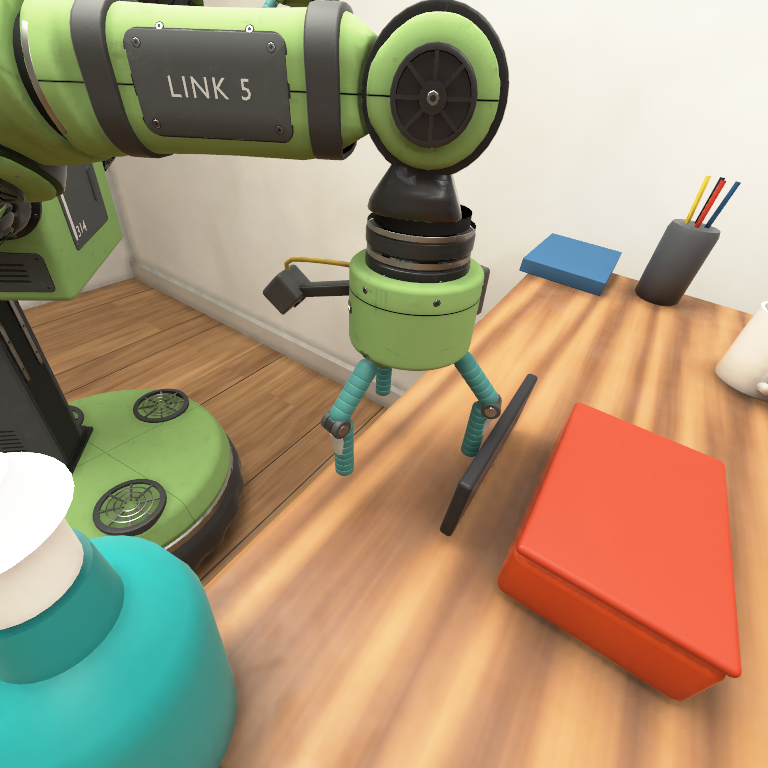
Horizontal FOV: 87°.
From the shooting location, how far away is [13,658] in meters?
0.11

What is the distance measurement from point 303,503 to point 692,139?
0.98 meters

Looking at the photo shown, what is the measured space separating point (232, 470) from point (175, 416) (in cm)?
20.9

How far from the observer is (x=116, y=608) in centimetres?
12.8

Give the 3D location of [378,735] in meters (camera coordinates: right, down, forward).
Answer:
(-0.003, 0.186, 0.214)

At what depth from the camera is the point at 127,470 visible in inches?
36.78

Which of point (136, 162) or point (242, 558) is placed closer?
point (242, 558)

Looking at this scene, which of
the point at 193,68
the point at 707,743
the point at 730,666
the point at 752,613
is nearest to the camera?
the point at 193,68

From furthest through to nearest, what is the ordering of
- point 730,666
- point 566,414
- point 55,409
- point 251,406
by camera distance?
point 251,406 > point 55,409 > point 566,414 > point 730,666

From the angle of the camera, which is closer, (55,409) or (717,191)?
(717,191)

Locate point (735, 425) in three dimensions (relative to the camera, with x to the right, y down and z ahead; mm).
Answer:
(403, 48, 465)

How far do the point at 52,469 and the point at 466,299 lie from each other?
0.19 meters

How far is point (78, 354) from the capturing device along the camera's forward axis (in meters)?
1.61

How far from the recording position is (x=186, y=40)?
0.583 feet

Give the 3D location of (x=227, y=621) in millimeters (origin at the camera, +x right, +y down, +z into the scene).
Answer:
(-96, 146, 248)

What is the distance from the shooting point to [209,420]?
3.586 feet

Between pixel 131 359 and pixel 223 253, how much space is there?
0.57 m

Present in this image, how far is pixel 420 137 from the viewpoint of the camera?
18.0 cm

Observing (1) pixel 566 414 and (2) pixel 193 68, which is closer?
(2) pixel 193 68

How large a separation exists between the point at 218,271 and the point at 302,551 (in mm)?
1755

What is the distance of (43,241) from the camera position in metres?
0.55

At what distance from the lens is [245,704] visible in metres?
0.22

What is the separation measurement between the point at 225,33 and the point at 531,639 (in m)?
0.37
